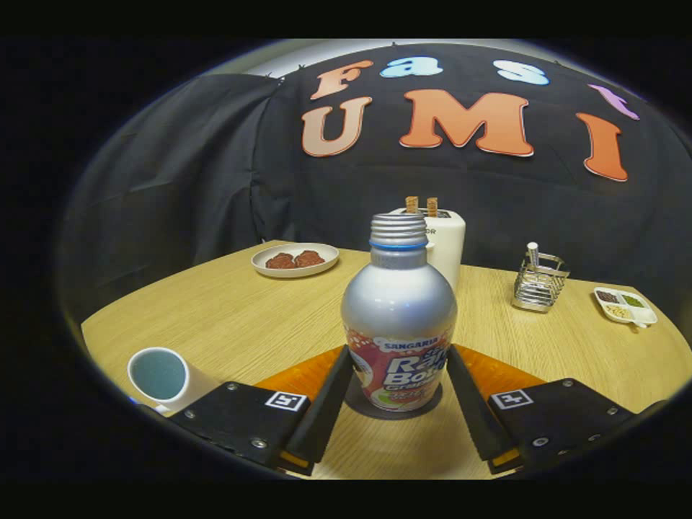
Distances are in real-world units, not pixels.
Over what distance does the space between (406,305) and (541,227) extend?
0.652 meters

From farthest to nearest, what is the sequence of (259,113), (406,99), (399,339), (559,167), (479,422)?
(259,113) > (406,99) > (559,167) > (399,339) > (479,422)

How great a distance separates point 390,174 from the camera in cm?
67.0

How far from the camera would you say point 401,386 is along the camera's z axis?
4.71 inches

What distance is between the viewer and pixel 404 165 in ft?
2.090

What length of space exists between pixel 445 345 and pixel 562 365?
236 mm

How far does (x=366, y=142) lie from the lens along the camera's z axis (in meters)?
0.673

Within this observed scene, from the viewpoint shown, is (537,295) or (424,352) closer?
(424,352)

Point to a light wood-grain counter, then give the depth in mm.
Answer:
(227, 317), 343 mm

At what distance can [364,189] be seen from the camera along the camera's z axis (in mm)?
733

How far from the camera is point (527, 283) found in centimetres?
32.2

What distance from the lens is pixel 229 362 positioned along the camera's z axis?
0.234m

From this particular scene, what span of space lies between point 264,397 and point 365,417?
14.3 cm

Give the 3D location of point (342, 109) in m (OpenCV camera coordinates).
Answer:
(-0.052, -0.631, 0.682)

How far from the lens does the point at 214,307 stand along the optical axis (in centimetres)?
37.4

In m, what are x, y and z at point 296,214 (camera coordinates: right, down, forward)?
(-0.207, -0.208, 0.922)

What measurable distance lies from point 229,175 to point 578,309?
3.838 ft

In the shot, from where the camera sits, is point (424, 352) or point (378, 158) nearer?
point (424, 352)
